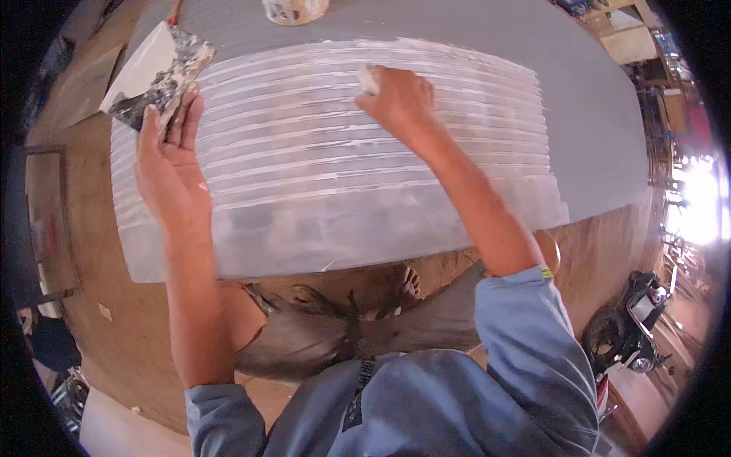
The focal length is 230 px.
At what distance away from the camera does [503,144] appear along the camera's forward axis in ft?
1.187

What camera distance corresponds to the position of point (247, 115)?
0.961ft

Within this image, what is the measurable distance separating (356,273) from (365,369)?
0.375m

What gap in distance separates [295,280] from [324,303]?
4.49 inches

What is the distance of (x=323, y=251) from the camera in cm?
35.9

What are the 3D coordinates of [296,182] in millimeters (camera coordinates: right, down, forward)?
(-96, -57, 327)

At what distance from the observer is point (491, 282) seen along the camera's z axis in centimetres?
26.5

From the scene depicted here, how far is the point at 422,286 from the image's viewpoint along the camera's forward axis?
0.754m

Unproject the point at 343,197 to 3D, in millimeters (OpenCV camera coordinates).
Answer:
(-28, -36, 344)

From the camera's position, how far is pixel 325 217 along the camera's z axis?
1.137 feet

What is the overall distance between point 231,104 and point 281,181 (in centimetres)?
15.3

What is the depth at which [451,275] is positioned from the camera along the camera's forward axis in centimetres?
76.0

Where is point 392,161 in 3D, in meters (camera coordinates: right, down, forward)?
(0.044, -0.091, 0.343)

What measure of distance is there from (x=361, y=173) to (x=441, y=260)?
1.730 ft

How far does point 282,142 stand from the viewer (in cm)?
31.2

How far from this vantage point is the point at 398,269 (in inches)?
27.23
